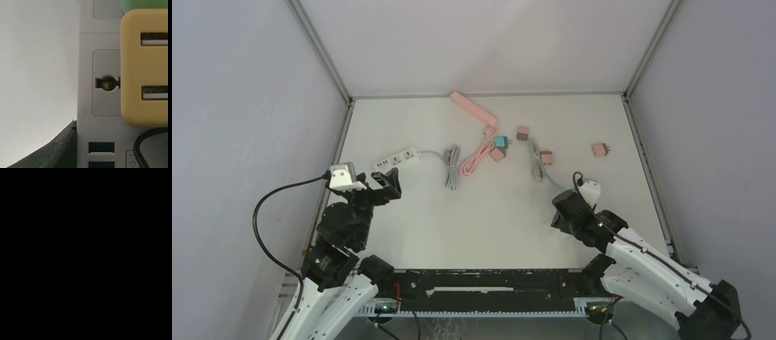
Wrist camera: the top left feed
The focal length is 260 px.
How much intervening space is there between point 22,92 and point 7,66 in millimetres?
24

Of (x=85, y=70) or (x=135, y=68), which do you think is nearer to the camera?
(x=135, y=68)

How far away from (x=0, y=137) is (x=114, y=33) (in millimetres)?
160

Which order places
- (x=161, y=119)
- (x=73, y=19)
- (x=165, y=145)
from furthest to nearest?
(x=73, y=19) → (x=165, y=145) → (x=161, y=119)

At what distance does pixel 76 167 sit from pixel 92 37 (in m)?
0.060

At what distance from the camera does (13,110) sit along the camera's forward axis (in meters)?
0.231

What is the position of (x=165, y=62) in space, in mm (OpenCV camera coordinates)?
(28, -8, 87)

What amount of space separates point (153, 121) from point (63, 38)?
13.5 cm

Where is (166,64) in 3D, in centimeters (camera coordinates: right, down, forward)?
(2.8, -0.7, 8.7)

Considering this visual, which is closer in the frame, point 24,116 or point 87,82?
point 87,82

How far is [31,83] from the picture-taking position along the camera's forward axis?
222 millimetres

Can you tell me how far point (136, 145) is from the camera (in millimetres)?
112

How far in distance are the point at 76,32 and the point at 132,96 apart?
0.411 ft

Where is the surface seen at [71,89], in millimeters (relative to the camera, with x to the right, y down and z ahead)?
(-9, 5, 213)

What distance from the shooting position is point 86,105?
0.405ft

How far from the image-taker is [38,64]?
0.714 ft

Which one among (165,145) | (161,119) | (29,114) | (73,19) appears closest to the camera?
(161,119)

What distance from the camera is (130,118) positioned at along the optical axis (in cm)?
8.9

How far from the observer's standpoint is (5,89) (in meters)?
0.230

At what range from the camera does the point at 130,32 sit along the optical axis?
0.296ft

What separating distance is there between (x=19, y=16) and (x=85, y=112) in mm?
123

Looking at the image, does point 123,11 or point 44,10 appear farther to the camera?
point 44,10

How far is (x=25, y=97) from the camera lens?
0.226 metres
